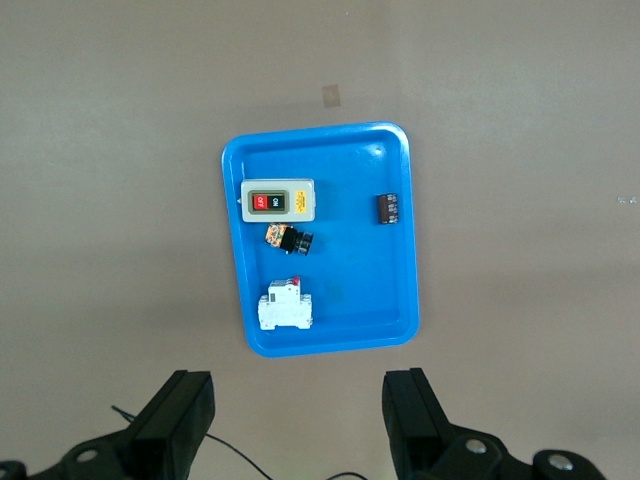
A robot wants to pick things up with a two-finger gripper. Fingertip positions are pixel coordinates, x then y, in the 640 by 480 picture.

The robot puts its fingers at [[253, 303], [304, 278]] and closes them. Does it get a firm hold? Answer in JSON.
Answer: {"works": false, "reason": "blocked"}

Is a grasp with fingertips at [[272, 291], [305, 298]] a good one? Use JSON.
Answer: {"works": false, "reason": "too_narrow"}

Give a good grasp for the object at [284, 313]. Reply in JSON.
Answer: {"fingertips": [[257, 295], [315, 301]]}

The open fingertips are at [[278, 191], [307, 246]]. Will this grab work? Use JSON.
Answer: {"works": false, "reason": "finger_hits_object"}

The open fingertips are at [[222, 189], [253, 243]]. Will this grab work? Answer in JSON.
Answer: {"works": false, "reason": "slips"}

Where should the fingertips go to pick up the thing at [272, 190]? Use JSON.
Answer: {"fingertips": [[279, 172], [280, 226]]}

